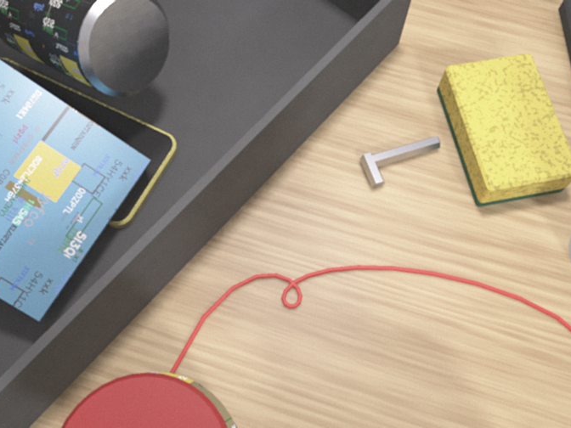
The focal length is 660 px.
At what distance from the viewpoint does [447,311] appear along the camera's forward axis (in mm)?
421

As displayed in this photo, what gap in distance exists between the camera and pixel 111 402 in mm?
255

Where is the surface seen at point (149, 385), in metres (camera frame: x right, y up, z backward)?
(-0.054, -0.067, -0.258)

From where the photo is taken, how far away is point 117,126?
0.454 meters

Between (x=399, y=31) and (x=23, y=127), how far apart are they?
0.268 metres

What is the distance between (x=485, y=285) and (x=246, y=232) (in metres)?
0.158

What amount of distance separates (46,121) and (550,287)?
33.6cm

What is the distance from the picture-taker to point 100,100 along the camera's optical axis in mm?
471

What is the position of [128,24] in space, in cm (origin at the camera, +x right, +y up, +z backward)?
(-9.3, 11.3, -39.0)

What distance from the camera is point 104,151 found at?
412 millimetres

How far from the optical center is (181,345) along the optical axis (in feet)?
1.340

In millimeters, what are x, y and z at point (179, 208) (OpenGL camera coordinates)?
(-58, 3, -363)

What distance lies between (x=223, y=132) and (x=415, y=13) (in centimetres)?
18.0

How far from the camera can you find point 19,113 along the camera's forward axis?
0.400 metres

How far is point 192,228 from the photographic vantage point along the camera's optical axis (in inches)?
15.51

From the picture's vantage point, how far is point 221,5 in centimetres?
50.6

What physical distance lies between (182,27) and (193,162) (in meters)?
0.115
